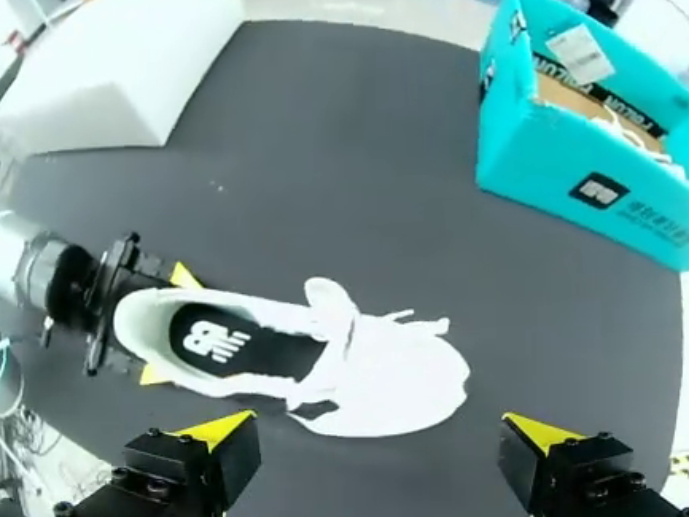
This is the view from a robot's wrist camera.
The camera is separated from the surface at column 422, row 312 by 12.7 inches.
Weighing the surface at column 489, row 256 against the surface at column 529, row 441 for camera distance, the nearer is the surface at column 529, row 441.
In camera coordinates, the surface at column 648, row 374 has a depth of 11.4 inches.
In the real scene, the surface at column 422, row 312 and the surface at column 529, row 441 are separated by 9.8 inches, point to point.
